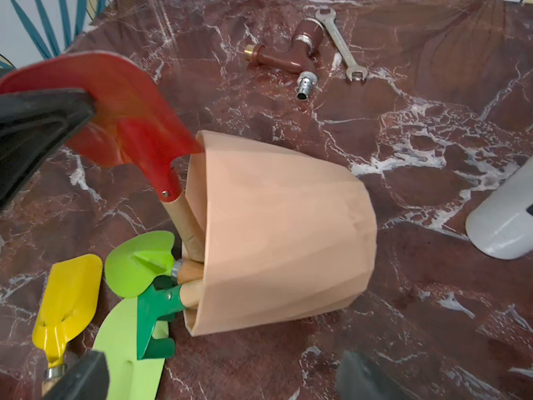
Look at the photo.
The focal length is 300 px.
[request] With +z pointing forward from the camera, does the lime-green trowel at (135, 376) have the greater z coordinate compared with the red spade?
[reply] Yes.
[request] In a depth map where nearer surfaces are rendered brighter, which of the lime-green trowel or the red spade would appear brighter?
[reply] The red spade.
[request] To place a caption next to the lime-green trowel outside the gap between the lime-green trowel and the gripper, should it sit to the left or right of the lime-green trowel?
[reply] Left.
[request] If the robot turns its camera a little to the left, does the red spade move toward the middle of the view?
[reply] Yes.
